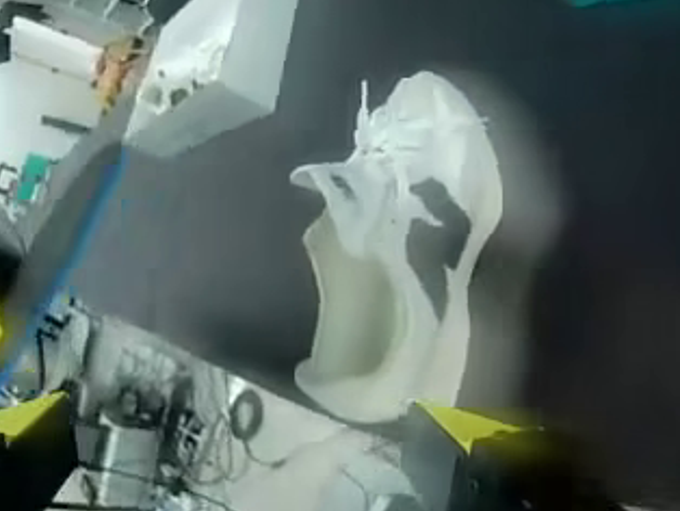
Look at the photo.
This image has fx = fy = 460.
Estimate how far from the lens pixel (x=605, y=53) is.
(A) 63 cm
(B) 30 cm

(B)

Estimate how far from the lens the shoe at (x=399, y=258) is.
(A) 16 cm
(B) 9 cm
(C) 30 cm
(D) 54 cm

(C)

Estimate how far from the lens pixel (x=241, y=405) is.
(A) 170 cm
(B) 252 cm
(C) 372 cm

(A)

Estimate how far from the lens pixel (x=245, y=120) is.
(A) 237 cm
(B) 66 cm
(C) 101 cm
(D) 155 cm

(B)

